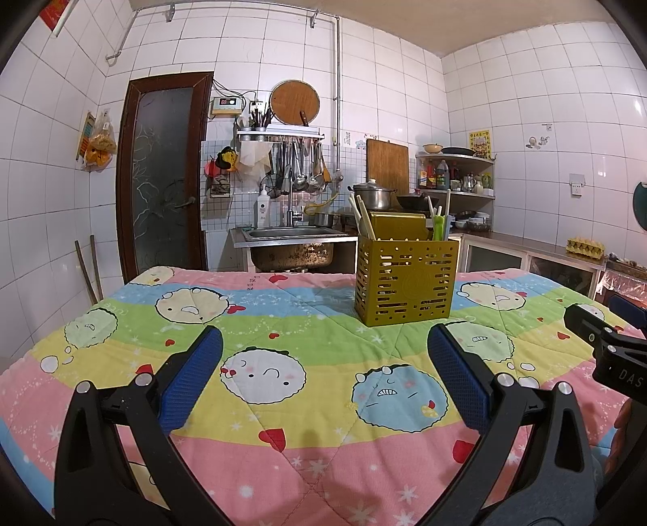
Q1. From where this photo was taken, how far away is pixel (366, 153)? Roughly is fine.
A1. 184cm.

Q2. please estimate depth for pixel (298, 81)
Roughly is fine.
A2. 149cm.

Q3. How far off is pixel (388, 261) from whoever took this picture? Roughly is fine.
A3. 34cm.

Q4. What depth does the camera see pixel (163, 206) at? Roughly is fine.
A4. 138cm.

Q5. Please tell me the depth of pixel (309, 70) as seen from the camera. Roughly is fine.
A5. 152cm.

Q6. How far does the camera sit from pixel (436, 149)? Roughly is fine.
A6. 188cm.

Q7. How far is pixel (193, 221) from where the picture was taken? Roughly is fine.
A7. 147cm.

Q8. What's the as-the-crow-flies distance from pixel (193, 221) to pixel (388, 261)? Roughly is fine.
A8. 149cm.

